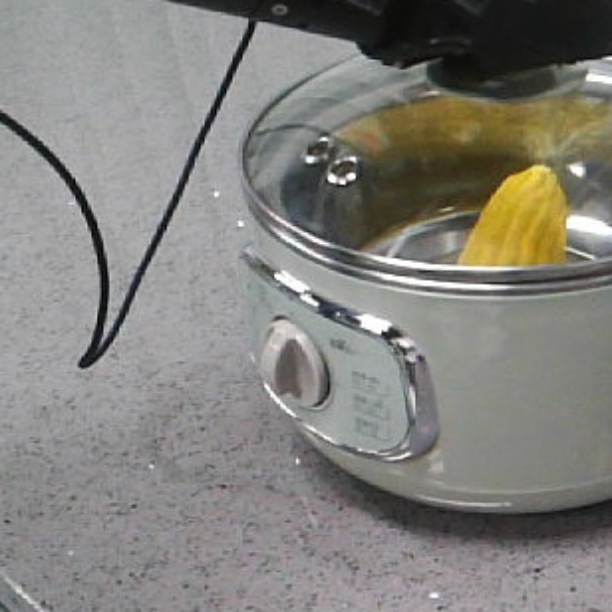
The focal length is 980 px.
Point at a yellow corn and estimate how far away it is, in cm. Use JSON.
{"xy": [517, 217], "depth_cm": 47.4}
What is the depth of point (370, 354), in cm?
37.6
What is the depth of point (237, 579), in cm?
43.2
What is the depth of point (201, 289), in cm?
61.4
